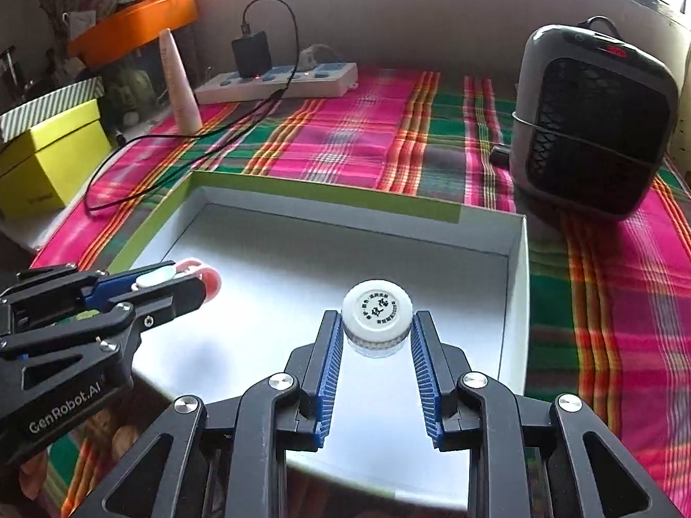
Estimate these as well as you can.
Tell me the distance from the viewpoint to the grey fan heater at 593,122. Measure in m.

Maybe 0.155 m.

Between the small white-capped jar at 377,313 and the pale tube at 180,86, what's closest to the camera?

It looks like the small white-capped jar is nearer.

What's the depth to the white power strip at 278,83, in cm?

Its depth is about 37.3 cm.

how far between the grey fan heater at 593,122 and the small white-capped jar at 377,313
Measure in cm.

That's roughly 17.5 cm.

